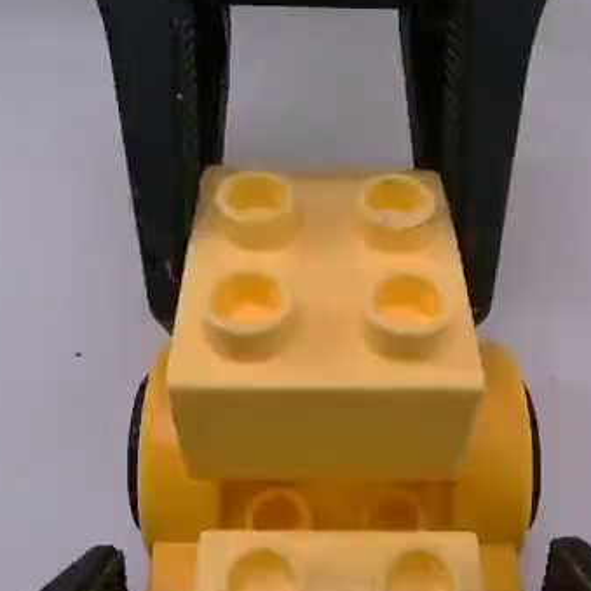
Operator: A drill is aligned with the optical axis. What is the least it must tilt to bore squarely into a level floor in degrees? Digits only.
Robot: 43
